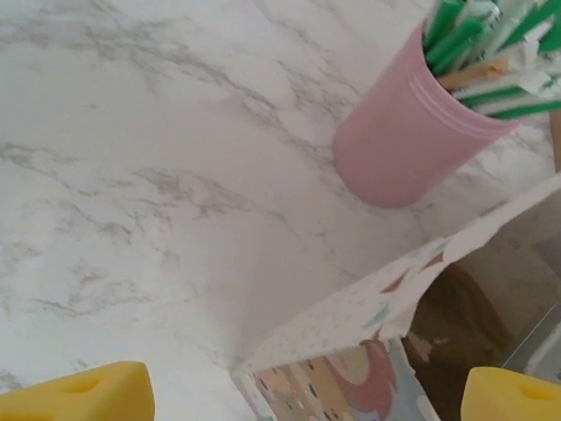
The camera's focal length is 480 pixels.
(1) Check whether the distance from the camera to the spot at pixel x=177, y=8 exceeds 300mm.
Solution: Yes.
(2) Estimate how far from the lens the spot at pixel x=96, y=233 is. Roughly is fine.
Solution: Roughly 374mm from the viewpoint.
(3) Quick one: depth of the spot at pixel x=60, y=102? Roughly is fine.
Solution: 404mm from the camera.
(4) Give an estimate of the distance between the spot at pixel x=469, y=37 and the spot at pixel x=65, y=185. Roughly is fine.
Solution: Roughly 304mm in a straight line.
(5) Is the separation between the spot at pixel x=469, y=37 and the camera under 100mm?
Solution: No.
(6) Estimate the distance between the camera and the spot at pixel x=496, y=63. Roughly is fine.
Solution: Maybe 263mm.
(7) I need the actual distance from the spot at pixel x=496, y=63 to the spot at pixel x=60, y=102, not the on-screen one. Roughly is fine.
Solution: I'd say 329mm.
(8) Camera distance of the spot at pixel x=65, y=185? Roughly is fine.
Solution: Its depth is about 381mm.
